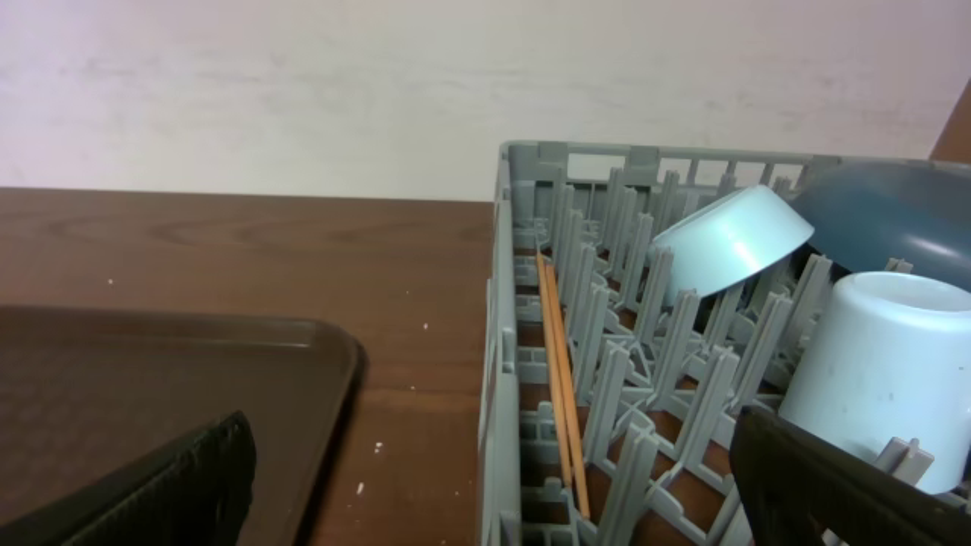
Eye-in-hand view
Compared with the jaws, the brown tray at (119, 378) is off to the left.
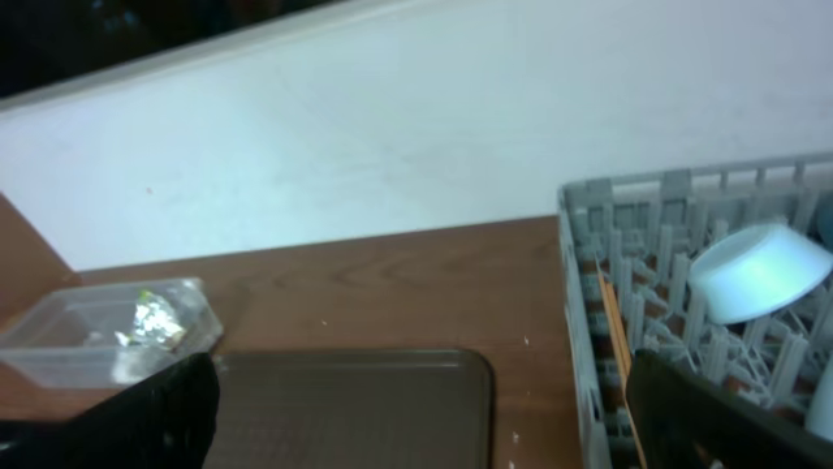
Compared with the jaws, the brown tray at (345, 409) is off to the left.
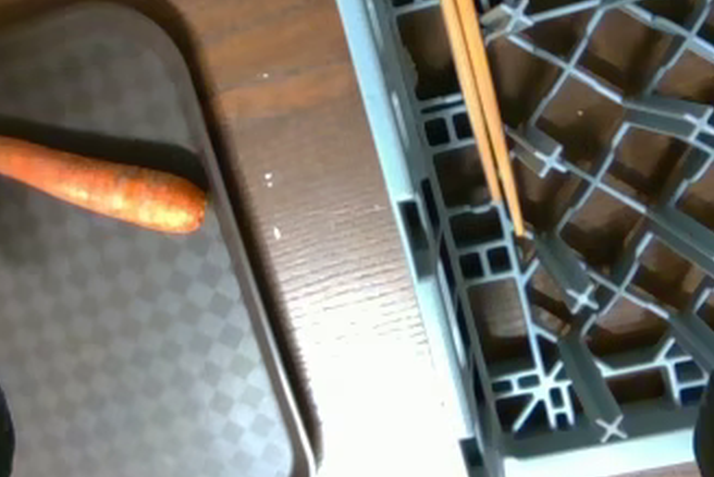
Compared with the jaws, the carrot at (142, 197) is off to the left.
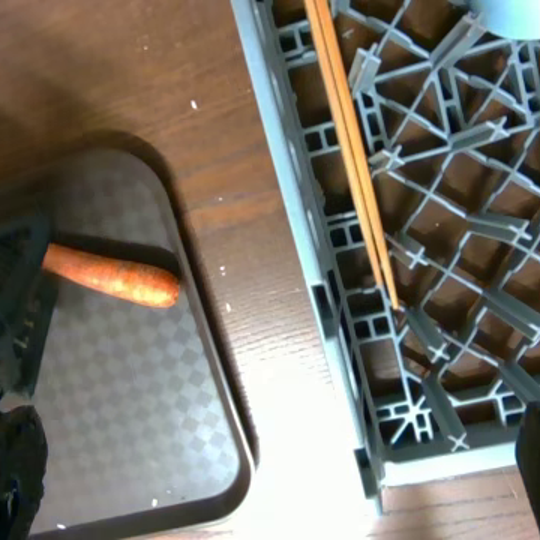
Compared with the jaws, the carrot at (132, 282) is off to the left.
